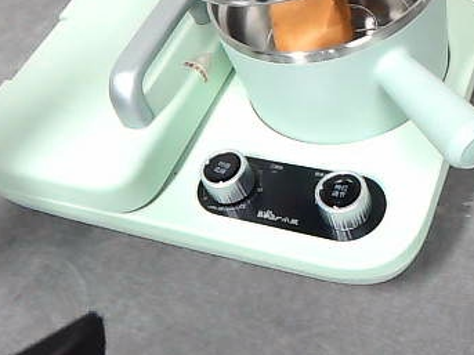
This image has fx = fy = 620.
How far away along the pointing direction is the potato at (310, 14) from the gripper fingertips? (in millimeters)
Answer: 304
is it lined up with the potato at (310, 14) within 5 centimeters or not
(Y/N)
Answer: Y.
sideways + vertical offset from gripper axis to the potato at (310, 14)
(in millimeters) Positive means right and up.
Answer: 2, 28
